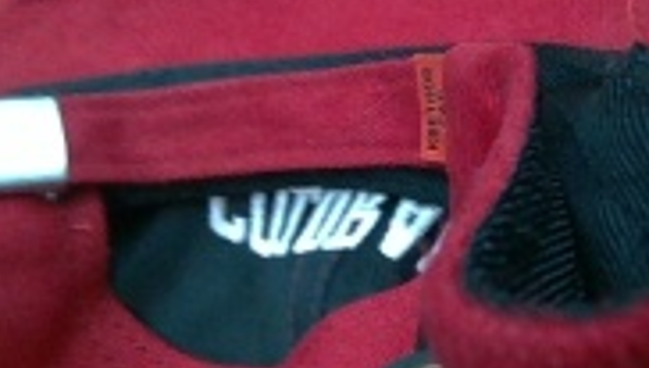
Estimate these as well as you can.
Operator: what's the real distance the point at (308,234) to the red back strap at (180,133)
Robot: 36 mm
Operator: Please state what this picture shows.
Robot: The picture shows a blurry close-up of part of a red and black cap, including its adjustable strap and some white lettering.
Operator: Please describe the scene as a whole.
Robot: A red and dark-coloured cap fills most of the view, with a red strap running across it and a small orange tag bearing dark lettering attached to the strap. A pale, shiny piece is visible at the left end of the strap, and partly hidden white lettering appears on the dark fabric below it. The image is somewhat blurry, and a red surface occupies the upper part of the view.
